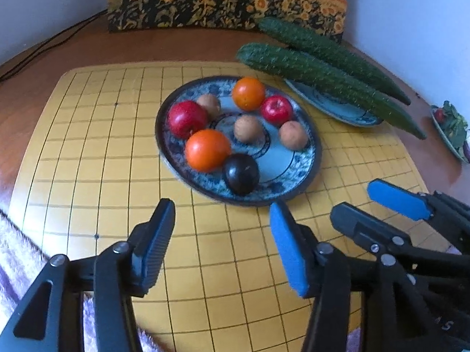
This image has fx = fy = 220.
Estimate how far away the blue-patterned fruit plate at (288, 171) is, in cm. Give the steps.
Actual span ≈ 14.6 cm
Edges: (156, 117), (320, 166)
Span in pixels = sqrt((320 - 156)^2 + (166 - 117)^2) = 171 px
Distance from the camera = focal length * actual span / span in pixels = 220 * 14.6 / 171 = 18.8 cm
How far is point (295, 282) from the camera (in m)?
0.069
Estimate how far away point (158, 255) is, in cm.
8.5
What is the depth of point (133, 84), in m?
0.230
